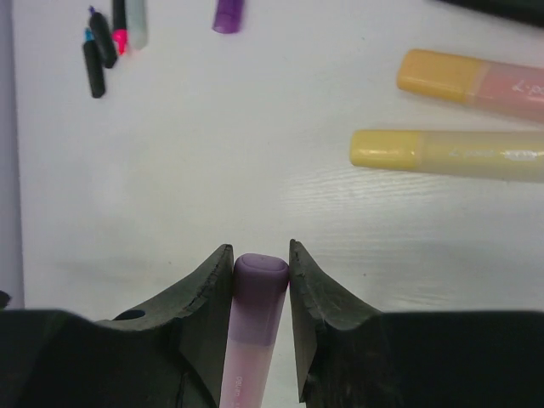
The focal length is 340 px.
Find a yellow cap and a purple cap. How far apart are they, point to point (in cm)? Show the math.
Yellow cap: pixel (448, 76), depth: about 17.4 cm
Purple cap: pixel (261, 275), depth: about 13.4 cm
Offset across the image: about 13.5 cm
Depth offset = 17.4 - 13.4 = 4.0 cm
Total distance = sqrt(offset across the image^2 + depth offset^2) = sqrt(13.5^2 + 4.0^2) = 14.1 cm
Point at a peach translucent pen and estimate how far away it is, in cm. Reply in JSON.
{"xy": [503, 88], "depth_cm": 16.0}
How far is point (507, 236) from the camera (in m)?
0.17
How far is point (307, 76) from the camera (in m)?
0.24
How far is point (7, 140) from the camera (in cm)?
67.6
